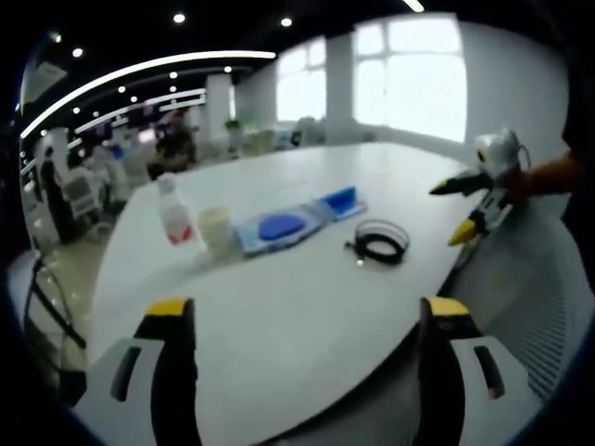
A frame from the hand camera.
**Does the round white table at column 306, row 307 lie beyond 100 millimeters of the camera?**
Yes

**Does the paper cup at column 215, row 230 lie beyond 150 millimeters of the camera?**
Yes

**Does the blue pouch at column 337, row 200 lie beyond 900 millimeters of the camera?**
No

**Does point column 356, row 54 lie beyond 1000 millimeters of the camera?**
Yes

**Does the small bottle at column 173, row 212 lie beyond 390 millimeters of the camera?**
No

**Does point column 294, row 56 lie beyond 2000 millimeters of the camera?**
Yes

